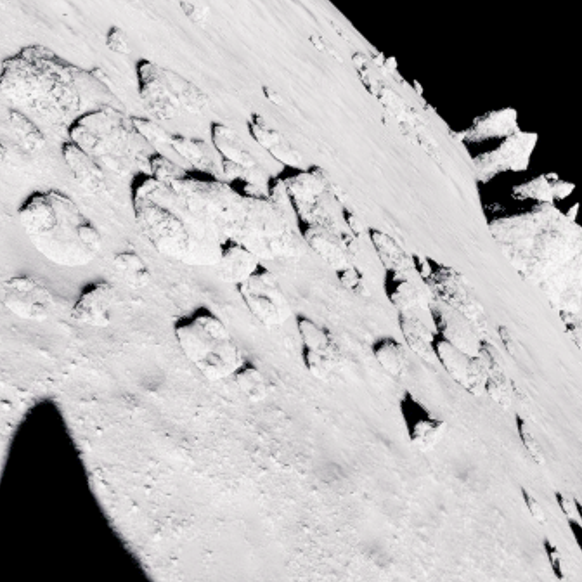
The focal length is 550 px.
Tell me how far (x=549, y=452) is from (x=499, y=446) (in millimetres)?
3453

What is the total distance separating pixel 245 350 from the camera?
7712 millimetres

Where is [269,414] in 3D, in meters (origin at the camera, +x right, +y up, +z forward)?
(-0.32, -1.67, 7.35)

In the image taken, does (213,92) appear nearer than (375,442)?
No

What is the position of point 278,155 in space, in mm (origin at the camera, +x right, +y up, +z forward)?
(-346, 2840, 11972)

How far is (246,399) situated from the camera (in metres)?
7.17

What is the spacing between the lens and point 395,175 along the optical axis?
18.0 metres

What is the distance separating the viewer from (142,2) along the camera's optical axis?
11.7 meters

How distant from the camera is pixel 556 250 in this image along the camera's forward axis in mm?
23796

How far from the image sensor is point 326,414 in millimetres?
8387

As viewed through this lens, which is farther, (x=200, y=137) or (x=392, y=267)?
(x=392, y=267)

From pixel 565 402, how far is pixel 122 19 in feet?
56.9

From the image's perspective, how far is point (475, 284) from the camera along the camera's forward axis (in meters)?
18.2

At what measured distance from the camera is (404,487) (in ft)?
29.3

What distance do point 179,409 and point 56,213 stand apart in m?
2.69

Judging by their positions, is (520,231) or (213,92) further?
(520,231)

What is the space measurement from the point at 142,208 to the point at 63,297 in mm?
2107

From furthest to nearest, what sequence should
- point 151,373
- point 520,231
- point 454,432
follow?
1. point 520,231
2. point 454,432
3. point 151,373

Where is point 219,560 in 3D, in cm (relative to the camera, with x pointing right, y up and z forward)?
(-74, -275, 544)

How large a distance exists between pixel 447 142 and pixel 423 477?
20314mm

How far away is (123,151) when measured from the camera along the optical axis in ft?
26.3

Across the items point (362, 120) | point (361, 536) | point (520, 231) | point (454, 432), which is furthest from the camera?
point (520, 231)

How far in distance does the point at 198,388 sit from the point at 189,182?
326 centimetres
